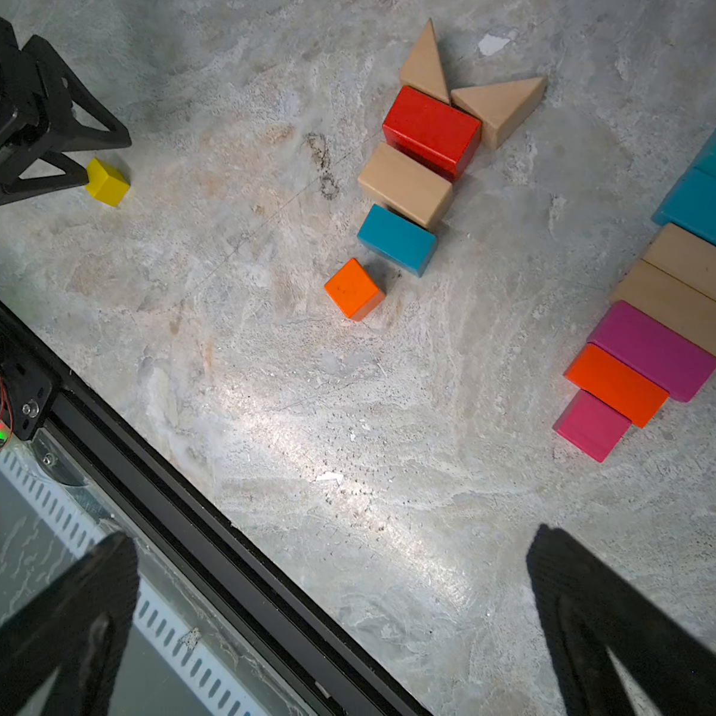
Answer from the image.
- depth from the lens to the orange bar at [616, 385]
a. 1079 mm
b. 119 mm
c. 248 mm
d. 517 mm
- c
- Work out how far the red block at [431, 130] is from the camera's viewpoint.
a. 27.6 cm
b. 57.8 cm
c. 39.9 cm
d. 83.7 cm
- a
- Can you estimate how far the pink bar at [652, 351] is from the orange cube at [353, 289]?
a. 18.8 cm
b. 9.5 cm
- a
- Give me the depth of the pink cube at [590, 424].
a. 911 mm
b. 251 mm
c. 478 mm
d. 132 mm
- b
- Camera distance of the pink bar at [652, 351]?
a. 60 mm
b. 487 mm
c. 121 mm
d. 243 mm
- d
